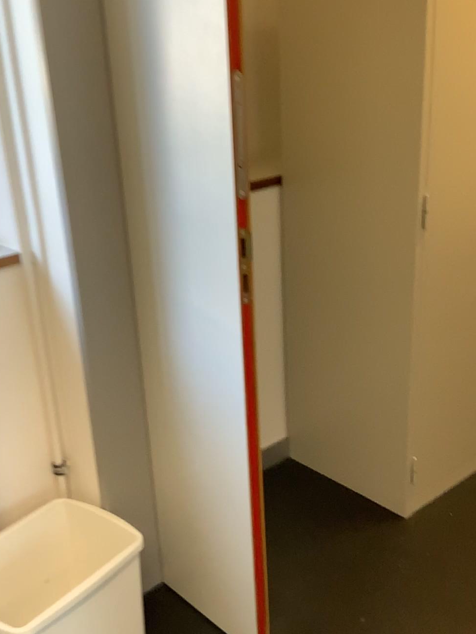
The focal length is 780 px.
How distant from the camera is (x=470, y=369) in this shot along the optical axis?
252 cm

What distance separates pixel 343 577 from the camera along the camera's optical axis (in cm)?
215

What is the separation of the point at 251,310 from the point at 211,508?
83 centimetres

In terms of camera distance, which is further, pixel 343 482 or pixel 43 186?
pixel 343 482

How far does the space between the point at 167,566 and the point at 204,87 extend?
4.29 ft

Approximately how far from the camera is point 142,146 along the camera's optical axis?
1.67 meters

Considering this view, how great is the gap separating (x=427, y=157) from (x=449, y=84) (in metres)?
0.19

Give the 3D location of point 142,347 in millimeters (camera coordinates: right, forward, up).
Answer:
(-233, 1886, -74)

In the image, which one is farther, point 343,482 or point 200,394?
point 343,482

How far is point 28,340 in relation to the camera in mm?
1961

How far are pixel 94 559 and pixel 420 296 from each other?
113cm

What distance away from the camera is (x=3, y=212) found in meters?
1.92

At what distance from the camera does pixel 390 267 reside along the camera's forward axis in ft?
7.16

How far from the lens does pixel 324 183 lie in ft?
7.44

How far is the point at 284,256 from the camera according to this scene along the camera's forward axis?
2.50 meters

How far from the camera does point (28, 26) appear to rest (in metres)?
1.60

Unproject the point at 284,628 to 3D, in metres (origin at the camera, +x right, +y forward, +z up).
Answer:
(0.12, 1.98, -0.80)

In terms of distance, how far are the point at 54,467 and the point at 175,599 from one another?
49 cm

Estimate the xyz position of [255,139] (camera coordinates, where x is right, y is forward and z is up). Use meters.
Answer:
(0.06, 2.62, 0.59)

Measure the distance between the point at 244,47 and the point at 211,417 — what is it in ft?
4.37
